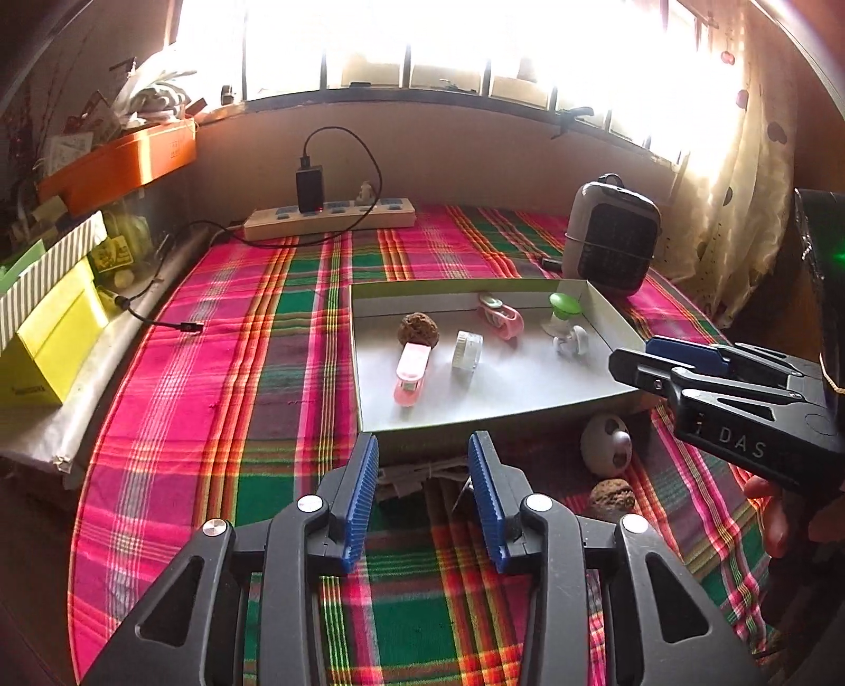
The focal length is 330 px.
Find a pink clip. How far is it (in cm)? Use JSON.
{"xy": [503, 317], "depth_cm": 26.7}
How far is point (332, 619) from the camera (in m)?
0.119
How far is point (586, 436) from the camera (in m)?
0.191
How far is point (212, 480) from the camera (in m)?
0.163
